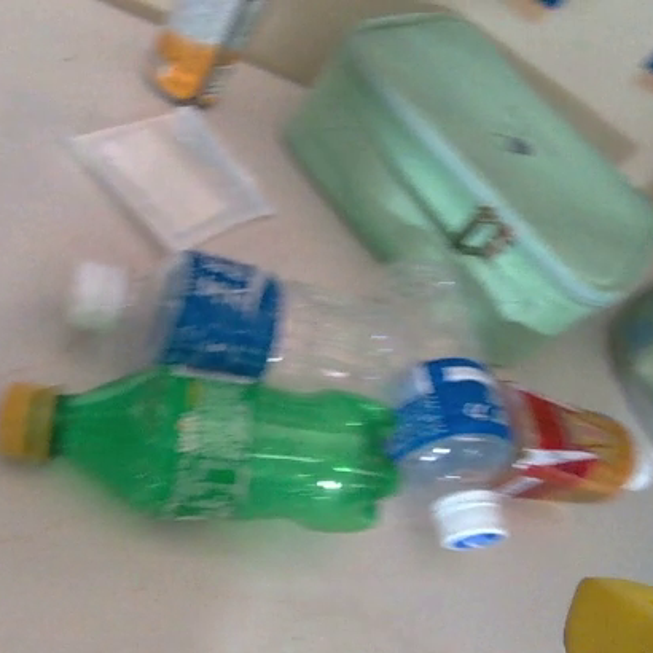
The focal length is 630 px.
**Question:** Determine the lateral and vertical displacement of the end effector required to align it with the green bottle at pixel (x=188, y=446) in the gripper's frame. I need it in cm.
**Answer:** Left by 2.2 centimetres, down by 5.0 centimetres.

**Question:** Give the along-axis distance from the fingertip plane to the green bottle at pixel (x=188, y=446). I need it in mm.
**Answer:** 129 millimetres.

